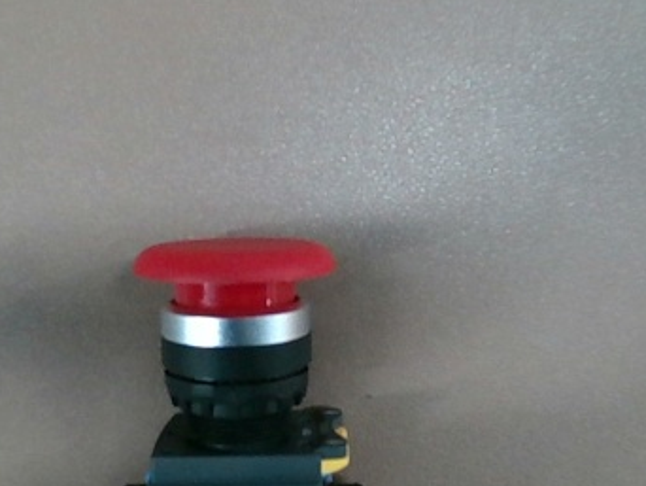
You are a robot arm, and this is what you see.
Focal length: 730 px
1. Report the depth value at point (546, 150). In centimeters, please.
16.6 cm
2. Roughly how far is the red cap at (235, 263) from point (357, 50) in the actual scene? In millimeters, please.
59 mm
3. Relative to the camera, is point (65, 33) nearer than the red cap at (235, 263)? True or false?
false
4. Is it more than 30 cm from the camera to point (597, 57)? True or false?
false
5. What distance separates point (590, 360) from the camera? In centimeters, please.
16.8 cm
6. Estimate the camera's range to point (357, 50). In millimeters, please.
164 mm
